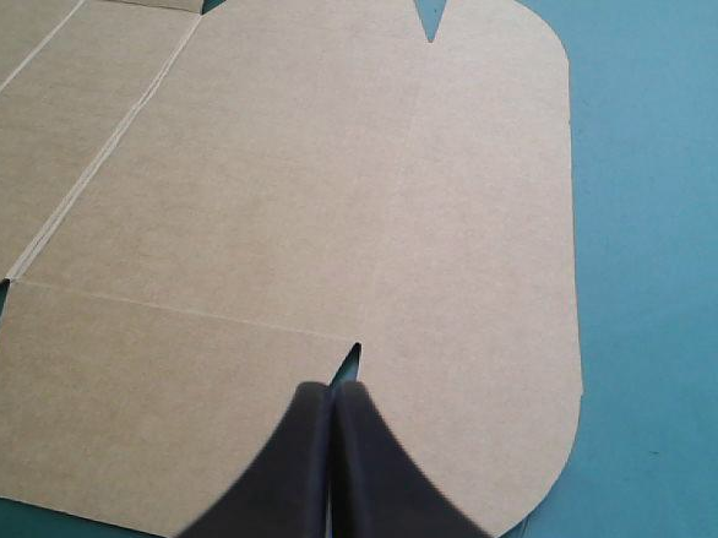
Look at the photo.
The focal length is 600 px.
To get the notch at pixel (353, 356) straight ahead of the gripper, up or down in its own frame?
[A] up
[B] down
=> B
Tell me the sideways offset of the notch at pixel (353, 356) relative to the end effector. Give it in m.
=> 0.011 m right
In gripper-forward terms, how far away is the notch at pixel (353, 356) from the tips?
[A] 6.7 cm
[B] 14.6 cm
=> B
